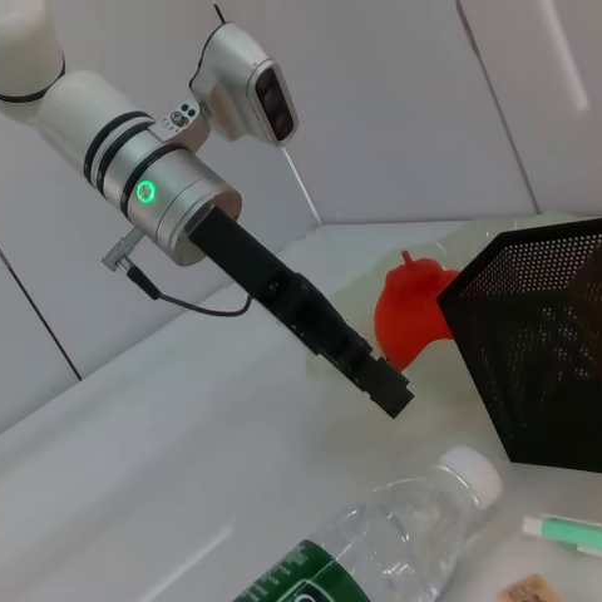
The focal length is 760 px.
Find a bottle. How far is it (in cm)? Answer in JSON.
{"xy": [391, 548], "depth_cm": 36.0}
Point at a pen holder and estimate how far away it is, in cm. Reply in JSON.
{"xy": [536, 310], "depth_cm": 37.1}
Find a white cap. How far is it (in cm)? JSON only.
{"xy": [467, 463], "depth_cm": 38.9}
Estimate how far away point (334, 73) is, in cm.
87.5
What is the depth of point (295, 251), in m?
1.042
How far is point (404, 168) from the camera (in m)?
0.863
